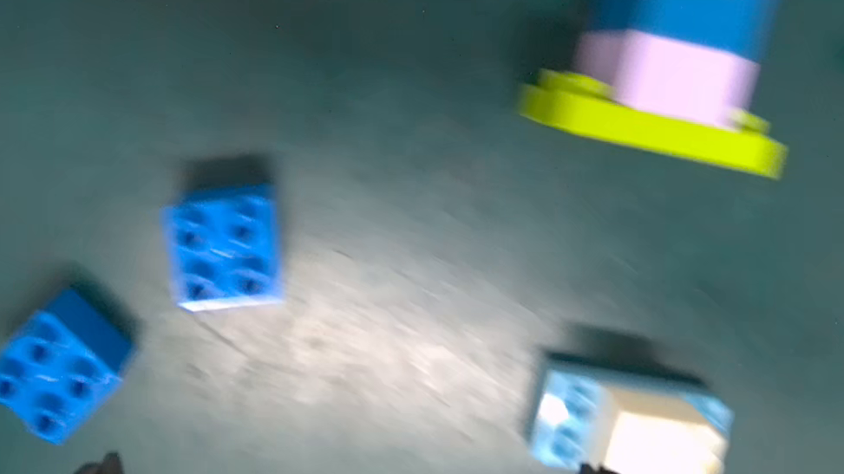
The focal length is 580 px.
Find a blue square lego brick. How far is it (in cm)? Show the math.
Pixel: (224, 224)
Endpoints: (217, 191), (229, 307)
Size in the image = √((229 - 217)² + (307 - 191)²) = 117 px
Real size ≈ 3.4 cm
Distance = focal length × real size / size in the image = 580 × 3.4 / 117 = 16.9 cm
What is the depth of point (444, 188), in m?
0.196
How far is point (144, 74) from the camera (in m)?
0.187
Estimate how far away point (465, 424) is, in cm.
21.2
